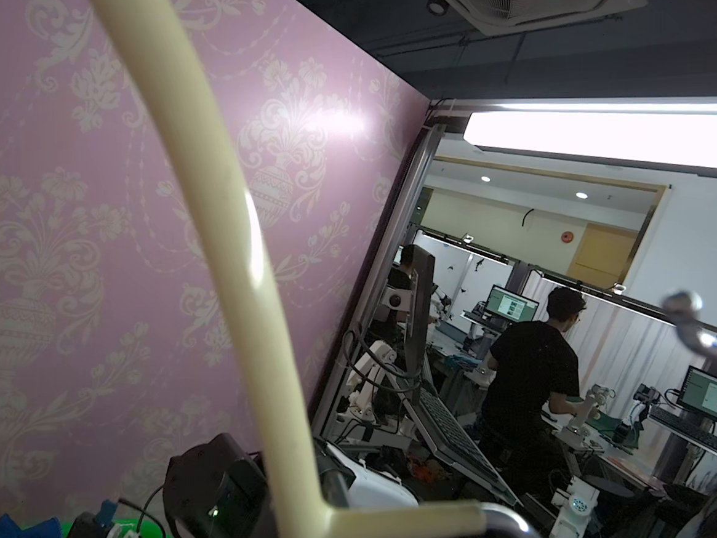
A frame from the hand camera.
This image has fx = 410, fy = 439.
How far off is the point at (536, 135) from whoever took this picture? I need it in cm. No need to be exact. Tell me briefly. That's 62 cm.
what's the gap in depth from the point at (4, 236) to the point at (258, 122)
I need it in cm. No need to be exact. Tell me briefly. 15 cm, approximately.
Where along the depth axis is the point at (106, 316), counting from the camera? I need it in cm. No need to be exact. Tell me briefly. About 56 cm.
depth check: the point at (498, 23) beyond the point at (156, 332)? yep
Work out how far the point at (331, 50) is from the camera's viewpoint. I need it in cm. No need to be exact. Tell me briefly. Depth: 66 cm.
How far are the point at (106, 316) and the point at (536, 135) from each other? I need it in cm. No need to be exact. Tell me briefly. About 66 cm apart.
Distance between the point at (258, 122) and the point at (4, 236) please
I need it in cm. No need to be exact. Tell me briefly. They're about 37 cm apart.
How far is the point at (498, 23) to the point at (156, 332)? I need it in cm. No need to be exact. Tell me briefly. About 278 cm.
